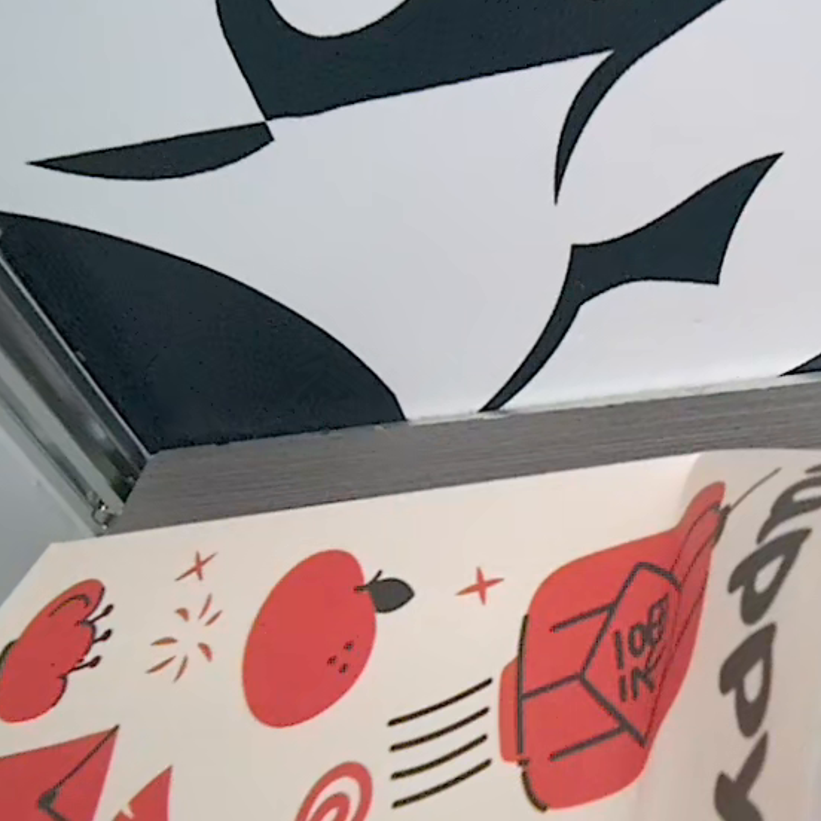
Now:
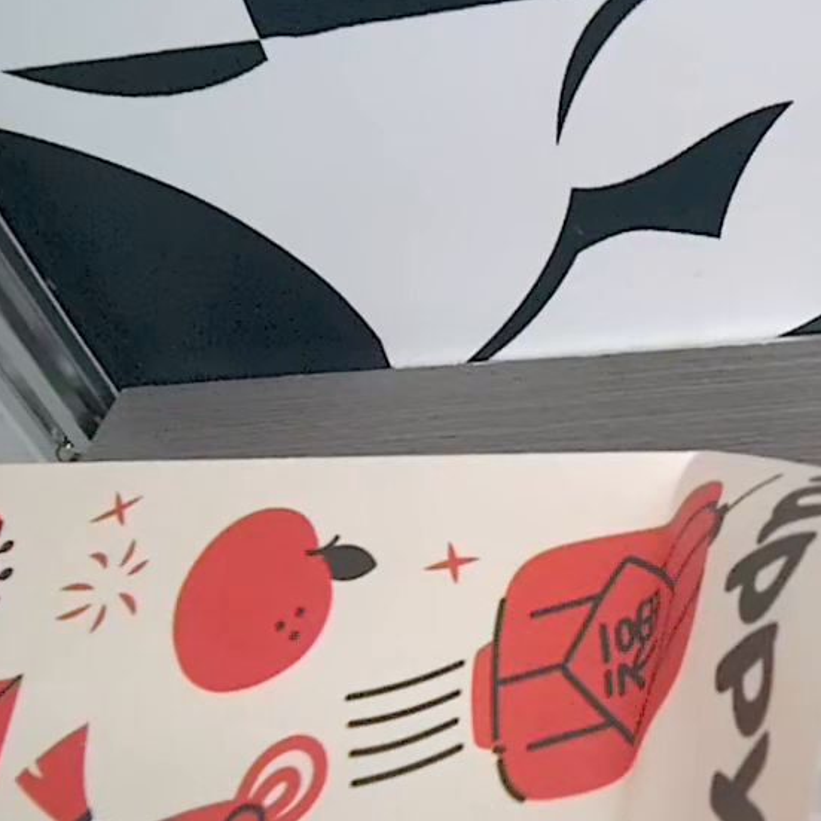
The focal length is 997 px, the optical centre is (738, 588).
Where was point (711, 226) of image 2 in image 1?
[710, 274]
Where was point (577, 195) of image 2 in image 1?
[577, 251]
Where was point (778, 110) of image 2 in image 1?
[769, 162]
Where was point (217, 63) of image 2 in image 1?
[227, 145]
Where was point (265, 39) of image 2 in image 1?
[271, 120]
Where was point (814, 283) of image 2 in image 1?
[813, 323]
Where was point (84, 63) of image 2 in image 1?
[101, 151]
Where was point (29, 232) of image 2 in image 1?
[58, 311]
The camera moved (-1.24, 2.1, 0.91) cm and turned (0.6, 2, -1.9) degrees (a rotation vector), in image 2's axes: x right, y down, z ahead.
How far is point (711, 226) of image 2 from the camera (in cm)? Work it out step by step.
In image 1: (710, 274)
Lens distortion: small, but non-square pixels can throw off triangulation
Depth by eye ≈ 42.8 cm
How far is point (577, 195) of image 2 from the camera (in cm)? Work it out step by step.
In image 1: (577, 251)
Lens distortion: small, but non-square pixels can throw off triangulation
Depth by eye ≈ 41.9 cm
